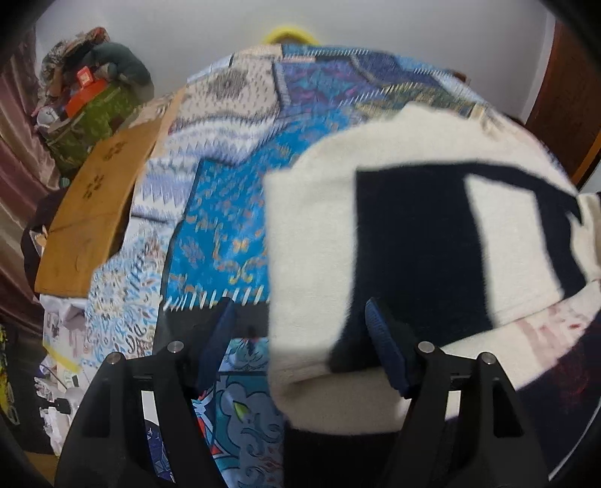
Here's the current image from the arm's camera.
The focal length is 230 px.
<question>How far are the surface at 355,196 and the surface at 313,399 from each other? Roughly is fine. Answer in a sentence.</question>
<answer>I'd say 140 mm.</answer>
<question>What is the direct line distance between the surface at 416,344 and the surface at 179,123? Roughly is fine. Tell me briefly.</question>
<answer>Just about 492 mm.</answer>
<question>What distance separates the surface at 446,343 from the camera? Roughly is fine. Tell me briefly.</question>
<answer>Somewhere near 101 mm.</answer>
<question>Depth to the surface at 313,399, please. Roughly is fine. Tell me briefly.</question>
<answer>Somewhere near 104 mm.</answer>
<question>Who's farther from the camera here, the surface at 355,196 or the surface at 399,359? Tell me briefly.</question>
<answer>The surface at 355,196.</answer>
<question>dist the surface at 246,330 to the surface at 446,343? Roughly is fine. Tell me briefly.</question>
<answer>Looks like 138 mm.</answer>
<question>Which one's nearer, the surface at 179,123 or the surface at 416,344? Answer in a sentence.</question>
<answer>It's the surface at 416,344.</answer>
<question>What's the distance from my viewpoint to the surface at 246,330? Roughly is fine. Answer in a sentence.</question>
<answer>It's 164 mm away.</answer>
